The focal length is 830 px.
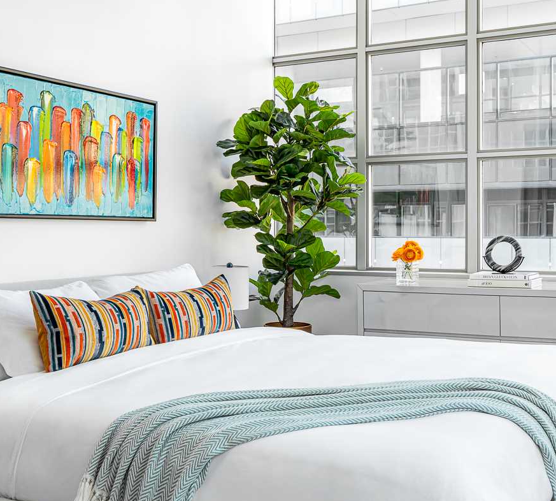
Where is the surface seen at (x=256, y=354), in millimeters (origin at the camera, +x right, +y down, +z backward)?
(-86, 415, -3330)

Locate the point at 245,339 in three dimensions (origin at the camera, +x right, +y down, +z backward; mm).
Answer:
(-149, 401, -3740)

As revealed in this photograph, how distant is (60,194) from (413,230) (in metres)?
2.52

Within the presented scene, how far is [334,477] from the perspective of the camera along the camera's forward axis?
192 cm

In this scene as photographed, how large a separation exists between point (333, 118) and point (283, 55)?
1.00 m

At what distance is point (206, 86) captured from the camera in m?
5.07

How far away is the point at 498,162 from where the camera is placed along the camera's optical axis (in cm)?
522

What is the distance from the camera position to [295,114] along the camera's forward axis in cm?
568

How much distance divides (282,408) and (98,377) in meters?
0.77

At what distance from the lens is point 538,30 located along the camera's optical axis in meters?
5.02

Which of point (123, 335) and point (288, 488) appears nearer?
point (288, 488)

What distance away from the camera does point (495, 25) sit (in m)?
5.20

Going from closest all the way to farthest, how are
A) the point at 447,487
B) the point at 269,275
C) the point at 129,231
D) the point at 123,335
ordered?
the point at 447,487 → the point at 123,335 → the point at 129,231 → the point at 269,275

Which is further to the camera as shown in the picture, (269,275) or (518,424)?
(269,275)

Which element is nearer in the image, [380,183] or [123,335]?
[123,335]

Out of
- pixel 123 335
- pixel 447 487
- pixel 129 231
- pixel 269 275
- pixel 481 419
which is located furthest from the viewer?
pixel 269 275

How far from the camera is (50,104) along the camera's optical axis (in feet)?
12.4

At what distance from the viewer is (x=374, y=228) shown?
5.60m

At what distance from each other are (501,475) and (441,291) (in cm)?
286

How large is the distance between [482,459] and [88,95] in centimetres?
278

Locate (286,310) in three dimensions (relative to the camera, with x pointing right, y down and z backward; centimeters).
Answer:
(5, 37, -515)

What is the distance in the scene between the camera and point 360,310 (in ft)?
16.6

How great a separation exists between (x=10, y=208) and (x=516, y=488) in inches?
96.6
